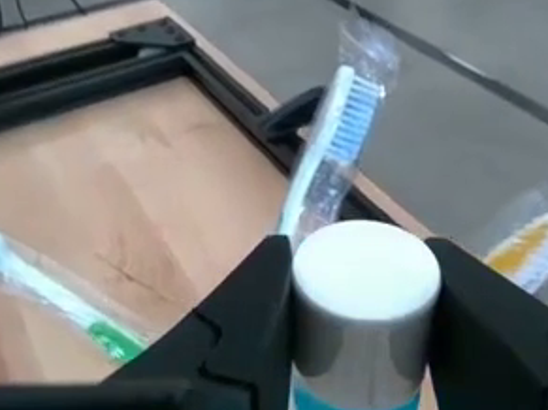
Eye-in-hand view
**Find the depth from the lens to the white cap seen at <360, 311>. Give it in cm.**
It's 8.8 cm away.

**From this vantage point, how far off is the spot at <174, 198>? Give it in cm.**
The camera is 41.2 cm from the spot at <174, 198>.

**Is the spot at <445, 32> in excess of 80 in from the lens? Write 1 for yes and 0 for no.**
1

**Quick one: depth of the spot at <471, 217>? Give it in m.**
Looks like 1.630 m.

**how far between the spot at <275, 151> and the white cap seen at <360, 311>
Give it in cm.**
About 34.3 cm, straight-line.

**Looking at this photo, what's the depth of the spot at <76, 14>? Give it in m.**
It's about 2.702 m away.

